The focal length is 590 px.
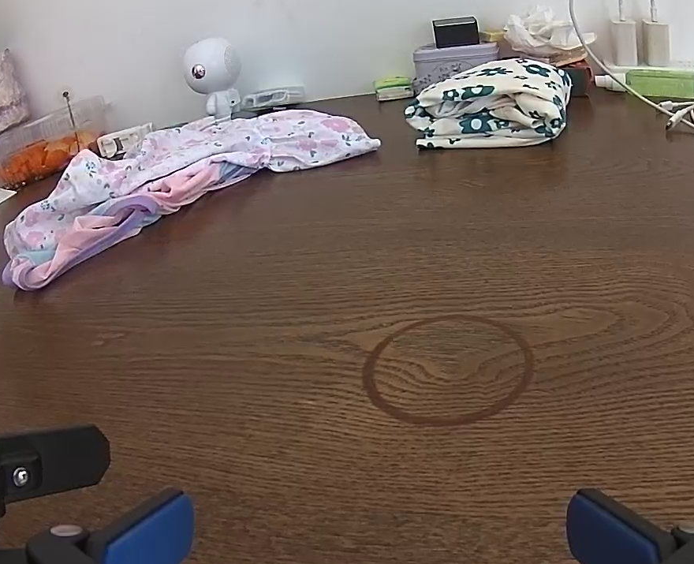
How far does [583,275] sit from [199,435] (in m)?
0.218

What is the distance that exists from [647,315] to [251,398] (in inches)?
7.89

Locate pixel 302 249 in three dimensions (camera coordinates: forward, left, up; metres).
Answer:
(0.405, 0.031, 0.022)

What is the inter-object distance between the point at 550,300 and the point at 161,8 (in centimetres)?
80.9

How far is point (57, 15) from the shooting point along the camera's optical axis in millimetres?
887

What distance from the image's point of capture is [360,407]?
0.255m

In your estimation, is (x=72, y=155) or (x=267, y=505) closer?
(x=267, y=505)

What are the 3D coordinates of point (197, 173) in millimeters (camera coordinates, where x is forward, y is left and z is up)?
(536, 140, 104)

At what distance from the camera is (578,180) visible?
423mm

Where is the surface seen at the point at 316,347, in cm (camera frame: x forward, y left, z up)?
(30.1, 1.6, -3.3)

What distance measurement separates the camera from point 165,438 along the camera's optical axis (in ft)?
0.865

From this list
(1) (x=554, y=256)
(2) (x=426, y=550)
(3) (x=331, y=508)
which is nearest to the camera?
(2) (x=426, y=550)

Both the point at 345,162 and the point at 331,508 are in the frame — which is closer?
the point at 331,508

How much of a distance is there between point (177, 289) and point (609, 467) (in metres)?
0.298

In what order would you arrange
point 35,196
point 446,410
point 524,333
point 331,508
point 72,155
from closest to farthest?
point 331,508
point 446,410
point 524,333
point 35,196
point 72,155

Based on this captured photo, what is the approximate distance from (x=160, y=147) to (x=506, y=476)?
49.3 cm

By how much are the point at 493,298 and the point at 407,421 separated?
0.097 meters

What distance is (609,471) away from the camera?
7.67 inches

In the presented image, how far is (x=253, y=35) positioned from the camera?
822 millimetres

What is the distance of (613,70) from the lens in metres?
0.625

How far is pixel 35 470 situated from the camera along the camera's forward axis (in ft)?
0.453

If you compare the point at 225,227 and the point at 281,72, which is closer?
the point at 225,227

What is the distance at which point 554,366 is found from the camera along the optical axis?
0.825 ft
